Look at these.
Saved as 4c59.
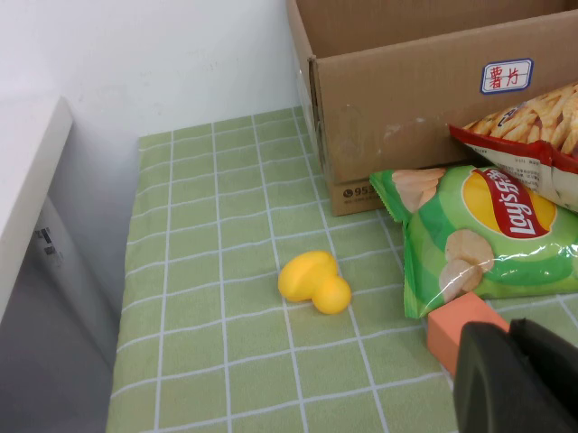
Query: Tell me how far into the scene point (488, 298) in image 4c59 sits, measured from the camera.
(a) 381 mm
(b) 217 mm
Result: a
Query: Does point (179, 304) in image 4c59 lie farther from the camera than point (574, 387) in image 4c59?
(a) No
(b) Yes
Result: b
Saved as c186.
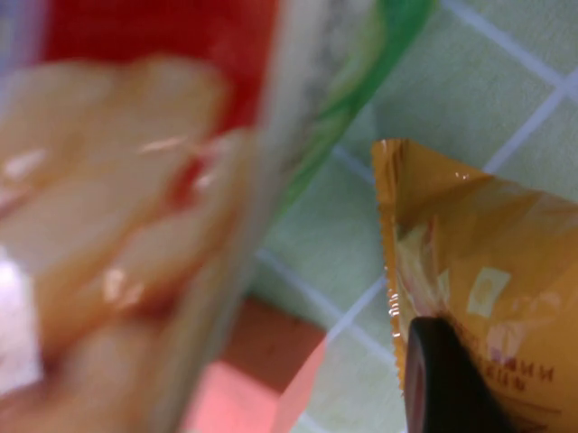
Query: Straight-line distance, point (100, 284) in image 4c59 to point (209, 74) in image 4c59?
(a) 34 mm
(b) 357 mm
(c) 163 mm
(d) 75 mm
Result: b
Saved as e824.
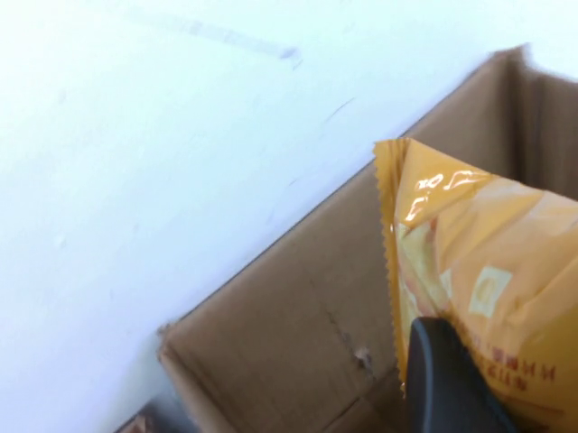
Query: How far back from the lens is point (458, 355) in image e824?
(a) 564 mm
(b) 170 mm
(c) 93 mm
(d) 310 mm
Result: c
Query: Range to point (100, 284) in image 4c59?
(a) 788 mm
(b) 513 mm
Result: a
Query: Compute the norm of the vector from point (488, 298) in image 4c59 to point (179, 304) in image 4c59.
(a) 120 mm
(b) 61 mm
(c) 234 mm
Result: c
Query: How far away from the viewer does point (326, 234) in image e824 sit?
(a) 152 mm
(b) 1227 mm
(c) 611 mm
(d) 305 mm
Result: d
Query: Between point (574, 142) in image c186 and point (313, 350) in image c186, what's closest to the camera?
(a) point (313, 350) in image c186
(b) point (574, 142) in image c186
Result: b
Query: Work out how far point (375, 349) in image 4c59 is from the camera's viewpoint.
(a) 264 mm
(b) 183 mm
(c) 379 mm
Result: c
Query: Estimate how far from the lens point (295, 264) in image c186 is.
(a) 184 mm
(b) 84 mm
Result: a
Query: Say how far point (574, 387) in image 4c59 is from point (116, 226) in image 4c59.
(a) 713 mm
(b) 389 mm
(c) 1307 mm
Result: a
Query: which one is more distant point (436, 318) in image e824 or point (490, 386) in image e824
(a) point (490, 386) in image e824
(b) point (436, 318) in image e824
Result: b
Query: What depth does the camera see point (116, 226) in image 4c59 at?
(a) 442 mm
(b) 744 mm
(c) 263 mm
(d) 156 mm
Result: b
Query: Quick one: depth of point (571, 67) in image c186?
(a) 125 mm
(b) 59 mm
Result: a
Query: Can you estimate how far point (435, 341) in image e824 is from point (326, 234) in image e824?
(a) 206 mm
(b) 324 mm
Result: a
